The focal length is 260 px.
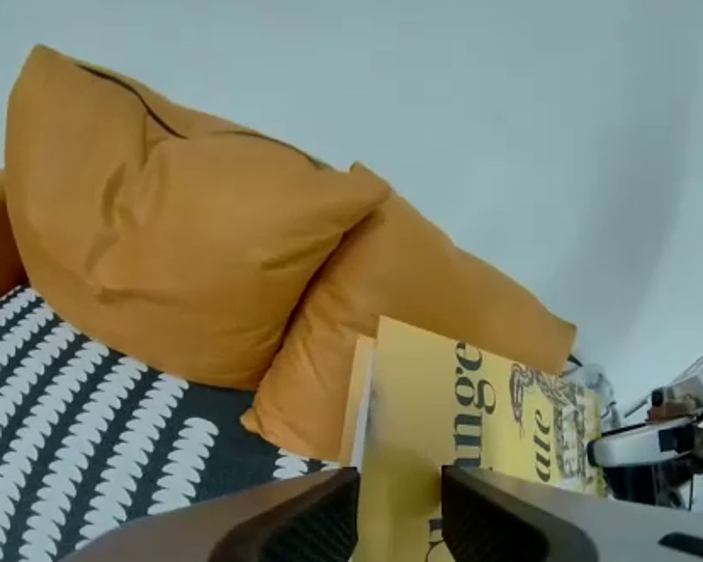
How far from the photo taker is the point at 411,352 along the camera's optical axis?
0.354 feet

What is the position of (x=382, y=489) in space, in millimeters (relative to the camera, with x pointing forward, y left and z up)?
(79, -10, -81)

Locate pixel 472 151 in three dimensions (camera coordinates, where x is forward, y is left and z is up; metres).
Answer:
(0.401, -0.194, 0.229)

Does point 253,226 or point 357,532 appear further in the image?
point 253,226

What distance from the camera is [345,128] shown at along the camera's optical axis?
409 mm

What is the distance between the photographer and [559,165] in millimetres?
381

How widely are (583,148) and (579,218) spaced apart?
0.139 meters

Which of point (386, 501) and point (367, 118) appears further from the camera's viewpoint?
point (367, 118)

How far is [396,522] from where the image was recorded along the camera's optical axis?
0.241ft

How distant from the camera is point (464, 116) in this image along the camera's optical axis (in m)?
0.379

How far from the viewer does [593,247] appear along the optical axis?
1.400ft

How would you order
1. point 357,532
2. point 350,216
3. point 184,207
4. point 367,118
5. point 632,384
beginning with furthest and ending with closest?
point 632,384 → point 367,118 → point 350,216 → point 184,207 → point 357,532

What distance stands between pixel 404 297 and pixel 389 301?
0.019 metres

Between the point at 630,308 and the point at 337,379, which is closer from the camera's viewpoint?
the point at 337,379

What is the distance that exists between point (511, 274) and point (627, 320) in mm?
461

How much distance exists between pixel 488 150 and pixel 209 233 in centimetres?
43.2

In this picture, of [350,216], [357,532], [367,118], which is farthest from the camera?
[367,118]

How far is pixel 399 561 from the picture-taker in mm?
64

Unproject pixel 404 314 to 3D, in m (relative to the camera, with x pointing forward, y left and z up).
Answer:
(0.274, -0.058, -0.036)

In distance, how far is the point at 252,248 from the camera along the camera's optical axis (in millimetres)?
212

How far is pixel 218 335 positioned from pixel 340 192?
179 millimetres

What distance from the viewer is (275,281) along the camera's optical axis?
242 millimetres

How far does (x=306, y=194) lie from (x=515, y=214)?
1.334 feet
